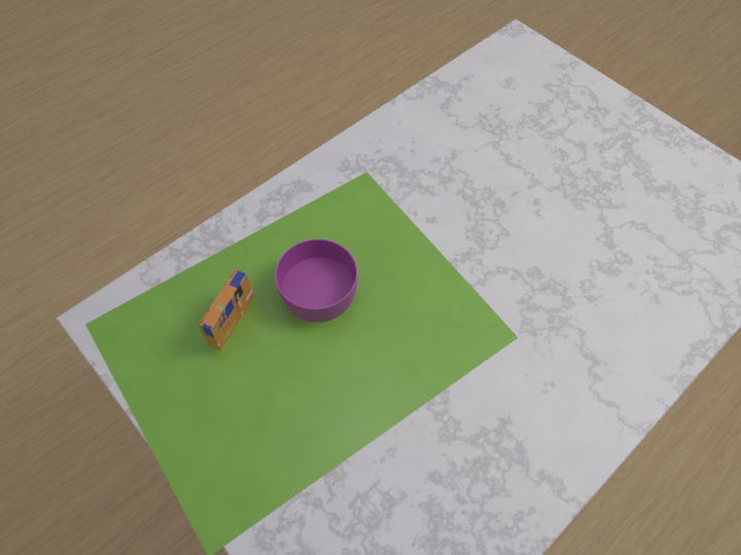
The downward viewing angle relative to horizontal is 59 deg.
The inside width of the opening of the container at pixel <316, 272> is 12.6 cm.
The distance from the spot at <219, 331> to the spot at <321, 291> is 17.8 cm.
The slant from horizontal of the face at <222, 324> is 90 deg.
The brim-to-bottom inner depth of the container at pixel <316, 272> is 4.8 cm.
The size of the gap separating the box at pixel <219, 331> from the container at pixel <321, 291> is 4.1 cm.
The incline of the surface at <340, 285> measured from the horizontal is 0 deg.
